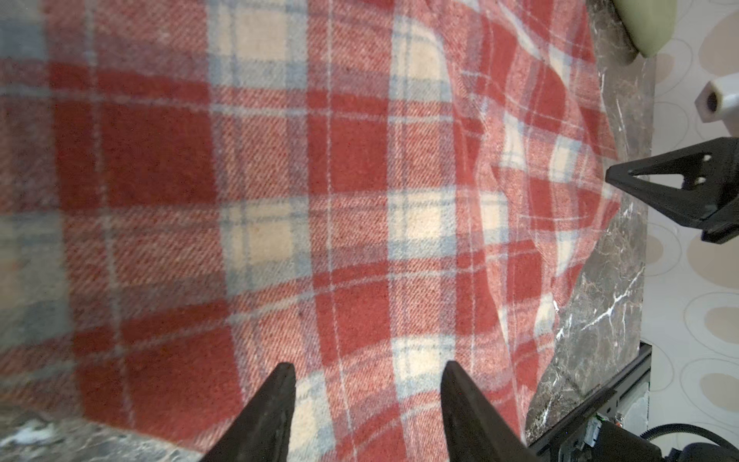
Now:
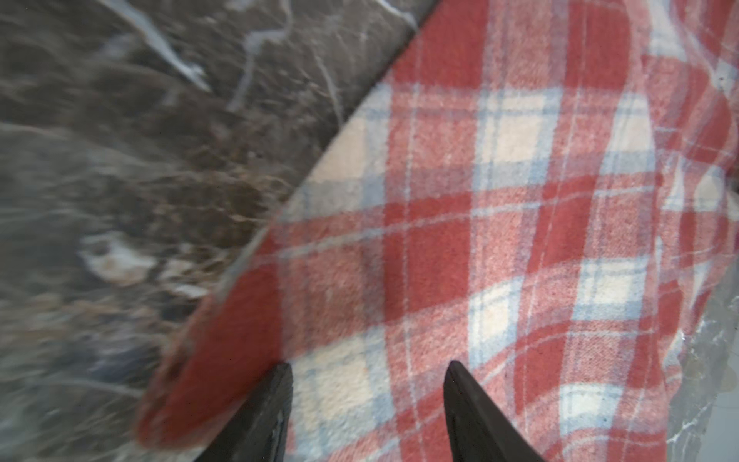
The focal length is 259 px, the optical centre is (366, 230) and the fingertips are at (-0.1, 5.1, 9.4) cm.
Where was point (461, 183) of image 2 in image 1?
[190, 70]
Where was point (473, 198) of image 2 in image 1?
[213, 92]
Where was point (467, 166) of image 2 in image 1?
[198, 54]
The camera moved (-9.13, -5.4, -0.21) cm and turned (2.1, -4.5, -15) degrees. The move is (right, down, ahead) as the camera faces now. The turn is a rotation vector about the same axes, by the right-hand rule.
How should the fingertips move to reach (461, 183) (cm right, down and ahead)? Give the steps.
Same point in image 1: (190, 70)
Lens distortion: small
With the camera's turn undone = (190, 70) rotated by (-2.1, 4.5, 15) degrees = (264, 54)
Shift in x = 264 − 461 = -197 px
Pixels from centre = 264 − 366 = -102 px
Depth = (focal length × move right − pixels from centre × move ahead) ÷ shift = (259 × (-9.13) − (-102) × (-0.21)) ÷ (-197) = (-2364.67 − 21.42) ÷ (-197) = -2386.09 ÷ (-197) = 12.1 cm
Right of the camera = (x − centre x) × depth ÷ focal length = (461 − 366) × 12.1 ÷ 259 = 4.4 cm
Down from the camera = (y − centre y) × depth ÷ focal length = (183 − 230) × 12.1 ÷ 259 = -2.2 cm
Offset = (right, down, depth) − fingertips = (4.4, -2.2, 12.1) − (-0.1, 5.1, 9.4) = (4.5, -7.3, 2.7) cm
If I closed now, would that point be between the fingertips? no
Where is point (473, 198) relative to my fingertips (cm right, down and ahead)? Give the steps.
Same point in image 1: (213, 92)
Lens distortion: small
With the camera's turn undone = (213, 92) rotated by (-2.1, 4.5, 15) degrees = (279, 78)
Shift in x = 279 − 473 = -194 px
Pixels from centre = 279 − 366 = -87 px
Depth = (focal length × move right − pixels from centre × move ahead) ÷ shift = (259 × (-9.13) − (-87) × (-0.21)) ÷ (-194) = (-2364.67 − 18.27) ÷ (-194) = -2382.94 ÷ (-194) = 12.3 cm
Right of the camera = (x − centre x) × depth ÷ focal length = (473 − 366) × 12.3 ÷ 259 = 5.1 cm
Down from the camera = (y − centre y) × depth ÷ focal length = (198 − 230) × 12.3 ÷ 259 = -1.5 cm
Offset = (right, down, depth) − fingertips = (5.1, -1.5, 12.3) − (-0.1, 5.1, 9.4) = (5.2, -6.6, 2.9) cm
If I closed now, would that point be between the fingertips? no
